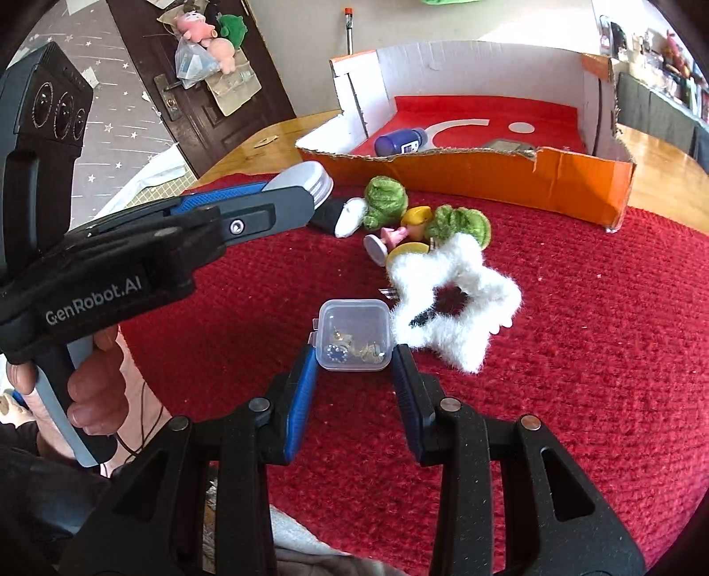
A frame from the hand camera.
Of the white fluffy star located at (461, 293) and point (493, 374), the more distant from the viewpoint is the white fluffy star located at (461, 293).
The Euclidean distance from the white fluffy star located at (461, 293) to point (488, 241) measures 3.6 centimetres.
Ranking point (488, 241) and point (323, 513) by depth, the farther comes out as point (488, 241).
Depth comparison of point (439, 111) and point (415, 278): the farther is point (439, 111).
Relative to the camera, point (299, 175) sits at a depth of 12.5 centimetres.
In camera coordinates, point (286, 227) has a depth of 10.6 centimetres.
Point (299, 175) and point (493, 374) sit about 13.0 centimetres from each other.
